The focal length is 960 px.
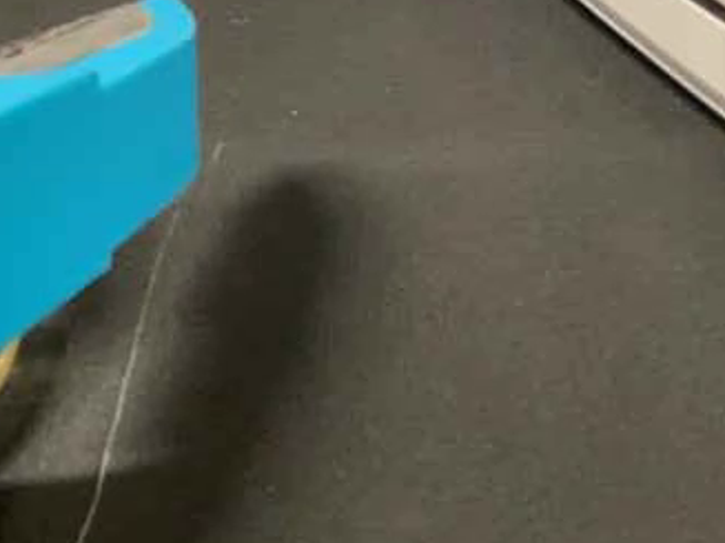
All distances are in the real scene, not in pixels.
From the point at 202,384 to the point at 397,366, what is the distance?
0.121ft

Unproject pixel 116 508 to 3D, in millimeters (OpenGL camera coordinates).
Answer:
(-42, -40, -169)

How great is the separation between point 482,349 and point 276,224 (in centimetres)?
5.5

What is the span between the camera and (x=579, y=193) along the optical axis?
0.22 meters

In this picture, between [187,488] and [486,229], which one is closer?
[187,488]

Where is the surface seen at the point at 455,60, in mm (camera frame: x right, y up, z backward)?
(25, 57, -255)

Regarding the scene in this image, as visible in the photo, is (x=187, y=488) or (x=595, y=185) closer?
(x=187, y=488)

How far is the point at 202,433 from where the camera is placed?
177mm

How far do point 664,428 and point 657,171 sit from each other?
70mm

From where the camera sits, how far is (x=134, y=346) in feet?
0.63

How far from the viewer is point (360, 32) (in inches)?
10.53

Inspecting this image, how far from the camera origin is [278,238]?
21.0cm

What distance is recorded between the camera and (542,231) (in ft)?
0.68

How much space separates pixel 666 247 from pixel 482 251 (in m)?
0.04

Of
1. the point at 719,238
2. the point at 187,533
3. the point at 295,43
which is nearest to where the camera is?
the point at 187,533

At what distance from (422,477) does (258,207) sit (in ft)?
0.25

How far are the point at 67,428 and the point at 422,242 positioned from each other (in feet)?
0.26

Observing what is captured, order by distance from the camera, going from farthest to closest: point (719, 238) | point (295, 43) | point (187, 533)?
point (295, 43)
point (719, 238)
point (187, 533)

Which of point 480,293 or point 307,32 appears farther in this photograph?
point 307,32

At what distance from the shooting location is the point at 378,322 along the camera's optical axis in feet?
0.63

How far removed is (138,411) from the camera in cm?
18.1

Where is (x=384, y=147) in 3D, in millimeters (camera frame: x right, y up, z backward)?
(5, 30, -230)

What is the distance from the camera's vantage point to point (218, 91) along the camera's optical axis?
0.823 feet
